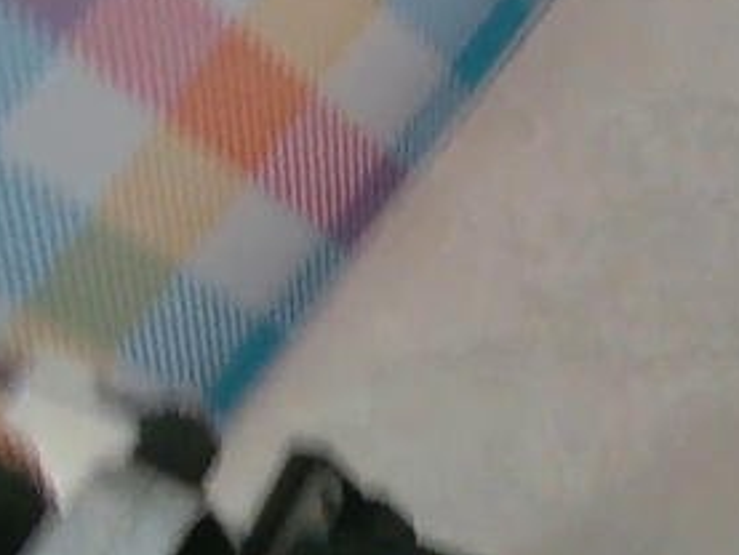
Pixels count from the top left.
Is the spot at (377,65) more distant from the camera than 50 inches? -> No.
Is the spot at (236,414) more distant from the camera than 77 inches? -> No.
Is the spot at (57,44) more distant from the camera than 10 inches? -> Yes.
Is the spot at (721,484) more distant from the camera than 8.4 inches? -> Yes.
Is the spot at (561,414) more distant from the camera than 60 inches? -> No.
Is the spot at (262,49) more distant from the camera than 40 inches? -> No.
